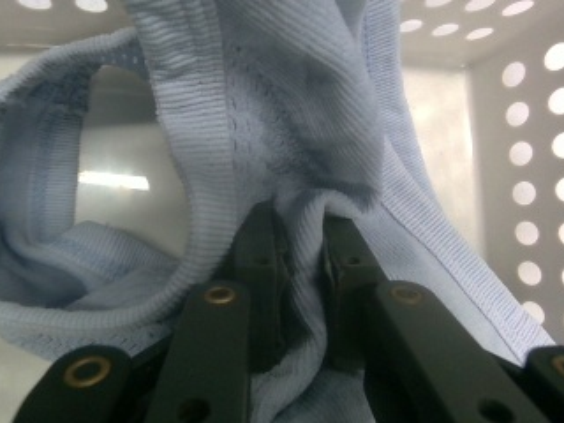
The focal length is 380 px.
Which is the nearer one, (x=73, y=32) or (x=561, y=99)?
(x=73, y=32)

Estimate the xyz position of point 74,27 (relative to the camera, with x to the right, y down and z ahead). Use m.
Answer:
(-0.062, -0.055, 0.109)

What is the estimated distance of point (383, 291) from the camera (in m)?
0.07

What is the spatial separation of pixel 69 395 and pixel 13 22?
11.0 cm

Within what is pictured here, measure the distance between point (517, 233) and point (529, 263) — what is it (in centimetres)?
1.2

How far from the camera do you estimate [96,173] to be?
0.12m

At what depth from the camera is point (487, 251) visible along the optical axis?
164mm

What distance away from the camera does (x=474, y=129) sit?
166 millimetres

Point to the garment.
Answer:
(304, 159)

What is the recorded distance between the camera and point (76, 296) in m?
0.10

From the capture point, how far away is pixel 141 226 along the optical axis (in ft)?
0.42

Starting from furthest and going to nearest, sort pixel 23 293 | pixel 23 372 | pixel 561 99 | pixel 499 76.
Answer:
1. pixel 499 76
2. pixel 561 99
3. pixel 23 372
4. pixel 23 293

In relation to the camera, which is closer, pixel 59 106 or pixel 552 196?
pixel 59 106

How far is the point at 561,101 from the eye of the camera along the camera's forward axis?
135mm

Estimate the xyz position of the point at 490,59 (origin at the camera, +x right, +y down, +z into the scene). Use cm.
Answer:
(8.2, -6.0, 15.7)

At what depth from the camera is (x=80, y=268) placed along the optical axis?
9.4 cm

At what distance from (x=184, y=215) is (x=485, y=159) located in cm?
12.4

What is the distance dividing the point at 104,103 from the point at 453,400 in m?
0.12
